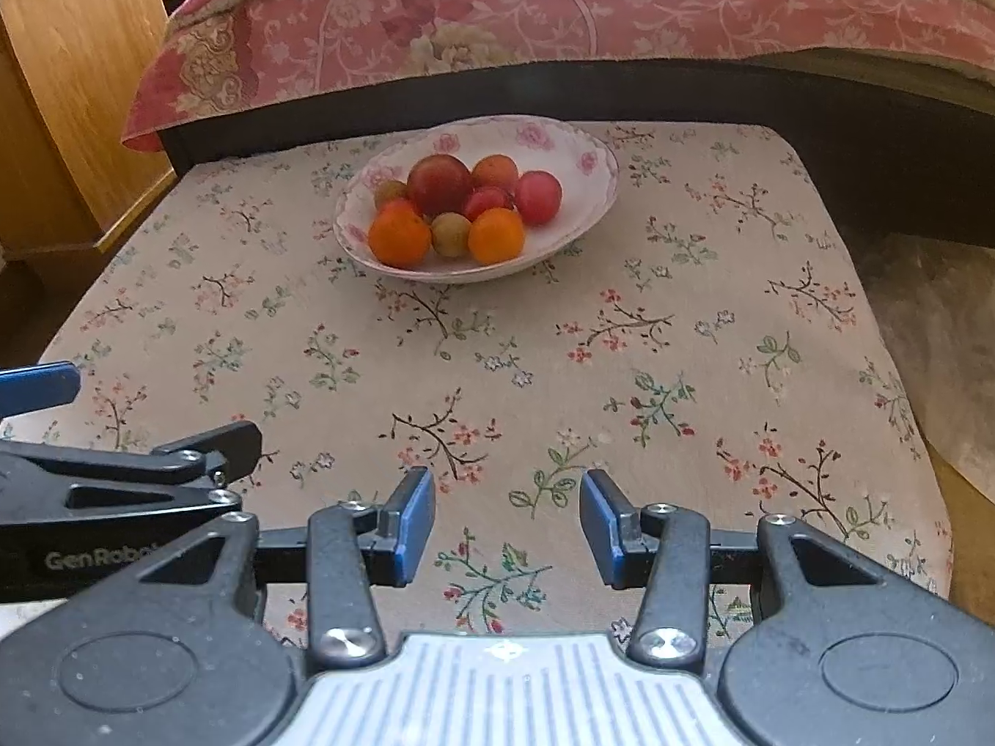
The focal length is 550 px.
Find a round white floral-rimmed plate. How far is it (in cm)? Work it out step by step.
Location: (584, 164)
Opposite edges: (334, 225), (618, 175)
Size in the image = √((618 - 334)² + (225 - 175)²) = 288 px
Physical size ≈ 18.0 cm
Distance from the camera = focal length · physical size / size in the image = 550 · 18.0 / 288 = 34.4 cm
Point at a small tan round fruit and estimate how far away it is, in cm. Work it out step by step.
Location: (449, 227)
Opposite edges: (451, 212), (451, 257)
Size in the image = 257 - 212 = 45 px
Physical size ≈ 2.7 cm
Distance from the camera = focal length · physical size / size in the image = 550 · 2.7 / 45 = 33.0 cm
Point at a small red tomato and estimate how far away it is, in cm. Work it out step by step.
Location: (539, 194)
Opposite edges: (514, 198), (561, 198)
Size in the image = 561 - 514 = 47 px
Physical size ≈ 2.9 cm
Distance from the camera = focal length · physical size / size in the image = 550 · 2.9 / 47 = 33.9 cm
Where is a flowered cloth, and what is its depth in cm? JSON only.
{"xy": [698, 349], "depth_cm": 26.5}
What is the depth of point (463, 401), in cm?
26.7
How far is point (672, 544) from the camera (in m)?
0.084
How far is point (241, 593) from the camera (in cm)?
6.5
